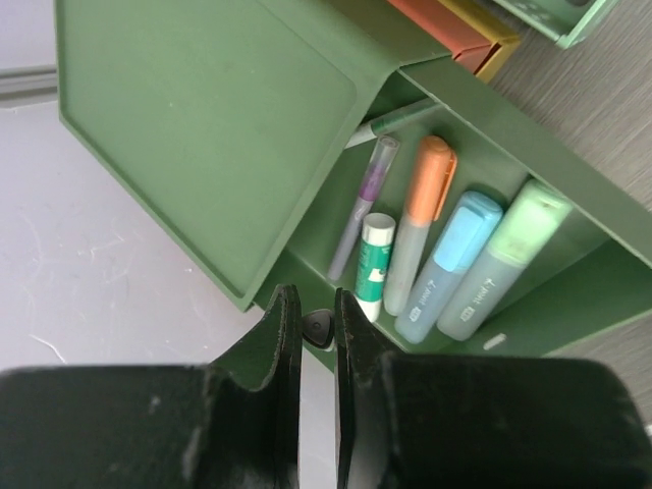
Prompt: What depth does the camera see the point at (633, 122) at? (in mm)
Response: 280 mm

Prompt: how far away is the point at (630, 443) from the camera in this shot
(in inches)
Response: 1.2 in

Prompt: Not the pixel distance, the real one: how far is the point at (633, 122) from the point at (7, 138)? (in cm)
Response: 56.8 cm

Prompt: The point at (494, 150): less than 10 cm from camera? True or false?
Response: False

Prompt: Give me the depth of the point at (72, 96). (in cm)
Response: 26.8 cm

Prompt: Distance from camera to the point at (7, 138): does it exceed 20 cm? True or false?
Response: True

